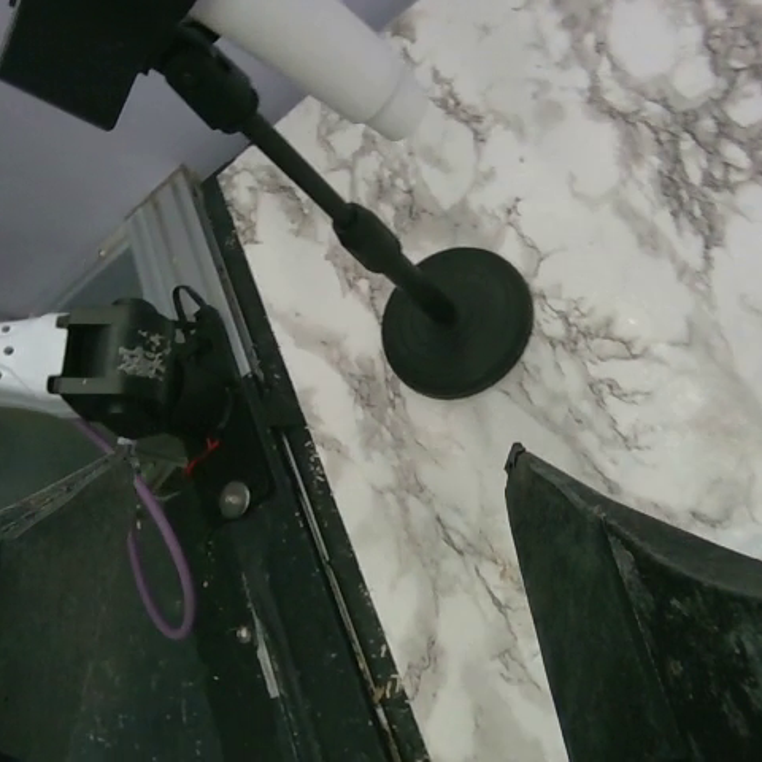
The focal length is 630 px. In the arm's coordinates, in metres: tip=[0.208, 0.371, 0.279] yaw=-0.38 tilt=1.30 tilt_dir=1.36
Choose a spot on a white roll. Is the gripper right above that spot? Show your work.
White roll: pixel (313, 40)
Where the gripper would land: (564, 564)
Gap right in the image ≈ -0.009 m
Gap up in the image ≈ 0.155 m
Image right, in the arm's axes = (cos(yaw), sin(yaw)) = (cos(-0.38), sin(-0.38)) = (0.929, -0.371)
Image up, in the arm's axes = (-sin(yaw), cos(yaw)) = (0.371, 0.929)
Move = gap right * image right + gap up * image up = -0.009 * (0.929, -0.371) + 0.155 * (0.371, 0.929) = (0.049, 0.147) m
New position = tip + move = (0.208, 0.371) + (0.049, 0.147) = (0.257, 0.518) m
Distance to move = sqrt(0.049^2 + 0.147^2) = 0.155 m
Lined up (within 0.02 m)? 0.155 >= 0.02, so no
